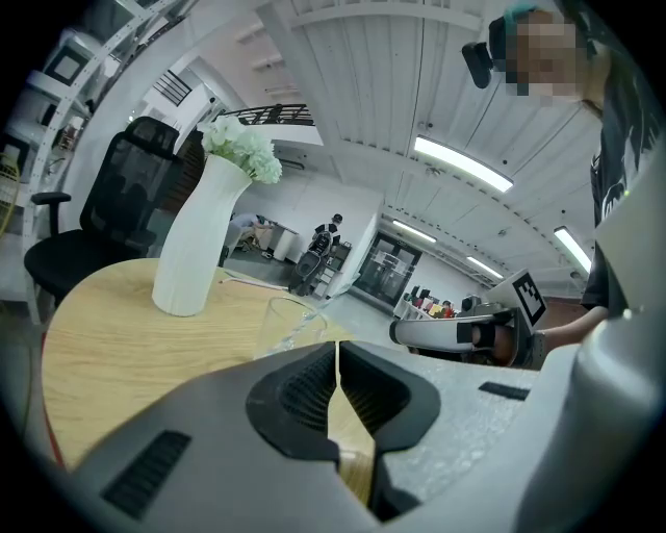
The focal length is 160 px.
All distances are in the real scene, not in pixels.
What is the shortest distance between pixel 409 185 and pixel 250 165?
3.39 meters

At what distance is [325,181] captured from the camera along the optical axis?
3.77m

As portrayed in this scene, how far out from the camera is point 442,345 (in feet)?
0.37

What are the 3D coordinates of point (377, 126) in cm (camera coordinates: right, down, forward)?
(62.2, -202.9, 181.8)

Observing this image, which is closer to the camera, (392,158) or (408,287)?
(392,158)

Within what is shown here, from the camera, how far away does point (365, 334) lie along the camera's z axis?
2573 mm

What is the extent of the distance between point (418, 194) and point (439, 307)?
2294 millimetres

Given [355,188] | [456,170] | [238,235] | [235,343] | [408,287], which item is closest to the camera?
[235,343]

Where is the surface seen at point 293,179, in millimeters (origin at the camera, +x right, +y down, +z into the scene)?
(-1106, -2333, 3909)

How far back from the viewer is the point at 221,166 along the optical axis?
167mm

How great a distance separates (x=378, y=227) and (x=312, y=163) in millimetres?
2775

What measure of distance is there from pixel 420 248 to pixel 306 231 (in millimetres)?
3642

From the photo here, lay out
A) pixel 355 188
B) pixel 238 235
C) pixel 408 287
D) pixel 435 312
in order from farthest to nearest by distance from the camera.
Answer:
pixel 408 287
pixel 355 188
pixel 435 312
pixel 238 235

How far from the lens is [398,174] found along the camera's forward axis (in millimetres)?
2639

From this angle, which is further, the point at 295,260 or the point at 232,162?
the point at 295,260

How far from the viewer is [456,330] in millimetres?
114

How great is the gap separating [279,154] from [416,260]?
5.26 metres

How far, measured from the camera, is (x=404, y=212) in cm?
400.8

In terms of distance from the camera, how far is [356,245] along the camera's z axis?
11.474 feet

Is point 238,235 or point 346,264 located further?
point 346,264

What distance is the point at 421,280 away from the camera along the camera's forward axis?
15.639 ft

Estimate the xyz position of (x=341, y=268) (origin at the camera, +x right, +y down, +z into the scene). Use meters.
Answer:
(0.161, 0.067, 3.477)

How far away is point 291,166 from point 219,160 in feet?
13.94
